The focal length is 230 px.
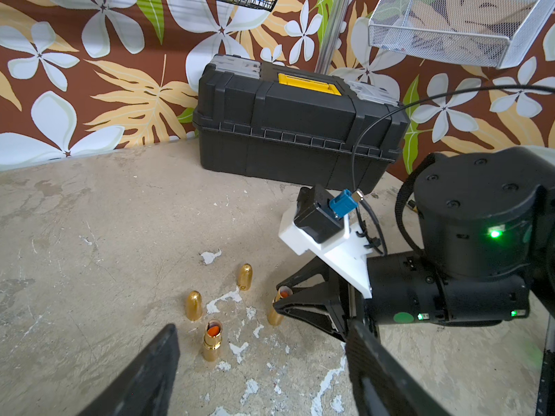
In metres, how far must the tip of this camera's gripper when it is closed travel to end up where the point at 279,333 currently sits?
0.22

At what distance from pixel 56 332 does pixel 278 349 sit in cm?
24.1

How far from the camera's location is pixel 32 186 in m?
0.36

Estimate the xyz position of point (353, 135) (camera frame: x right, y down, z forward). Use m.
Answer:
(0.143, -0.128, 0.447)

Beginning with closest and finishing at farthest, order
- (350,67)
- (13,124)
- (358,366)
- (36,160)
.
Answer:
(358,366) < (13,124) < (36,160) < (350,67)

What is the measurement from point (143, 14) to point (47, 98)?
226mm

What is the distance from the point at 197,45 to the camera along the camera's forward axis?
51.1 centimetres

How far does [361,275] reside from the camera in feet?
0.66

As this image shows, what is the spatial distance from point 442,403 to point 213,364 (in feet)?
0.87

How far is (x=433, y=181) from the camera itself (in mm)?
162

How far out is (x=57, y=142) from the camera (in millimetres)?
440

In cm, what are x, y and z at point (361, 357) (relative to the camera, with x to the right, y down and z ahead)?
(3.0, 4.9, 8.5)

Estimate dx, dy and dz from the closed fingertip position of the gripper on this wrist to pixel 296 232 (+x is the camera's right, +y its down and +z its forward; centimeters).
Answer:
(2.0, -3.1, 9.2)

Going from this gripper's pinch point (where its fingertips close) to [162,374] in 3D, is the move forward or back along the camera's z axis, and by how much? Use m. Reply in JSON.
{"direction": "back", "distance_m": 0.018}

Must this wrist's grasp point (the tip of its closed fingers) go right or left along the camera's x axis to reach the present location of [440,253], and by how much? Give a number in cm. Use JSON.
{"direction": "right", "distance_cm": 11.2}

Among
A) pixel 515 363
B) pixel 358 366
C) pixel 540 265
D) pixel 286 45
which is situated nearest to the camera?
pixel 358 366

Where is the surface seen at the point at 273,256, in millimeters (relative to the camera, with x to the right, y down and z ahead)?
(-7, 72, 372)

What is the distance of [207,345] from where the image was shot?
229 mm

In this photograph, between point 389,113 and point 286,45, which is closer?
point 389,113

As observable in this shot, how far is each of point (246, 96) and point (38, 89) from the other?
1.188 feet

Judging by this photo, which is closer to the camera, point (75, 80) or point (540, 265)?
point (540, 265)

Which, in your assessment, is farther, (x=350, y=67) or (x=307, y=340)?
(x=350, y=67)

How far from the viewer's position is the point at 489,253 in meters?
0.14

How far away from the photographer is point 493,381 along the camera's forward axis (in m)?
0.31

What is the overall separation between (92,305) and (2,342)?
0.07 m

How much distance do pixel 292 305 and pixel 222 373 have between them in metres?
0.10

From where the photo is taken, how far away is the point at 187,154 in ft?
1.72
